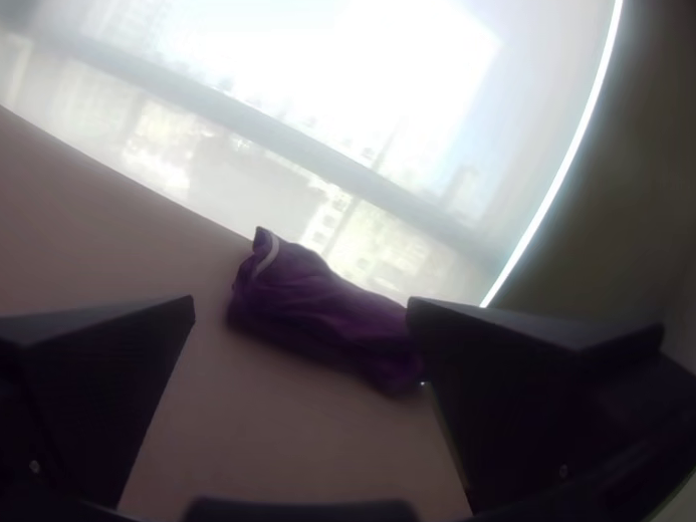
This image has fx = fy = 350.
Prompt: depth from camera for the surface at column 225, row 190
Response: 65.2 cm.

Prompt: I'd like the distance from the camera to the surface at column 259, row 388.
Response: 28.3 cm.

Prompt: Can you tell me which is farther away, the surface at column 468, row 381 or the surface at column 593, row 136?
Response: The surface at column 593, row 136.

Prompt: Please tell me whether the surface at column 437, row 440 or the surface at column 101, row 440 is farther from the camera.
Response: The surface at column 437, row 440.

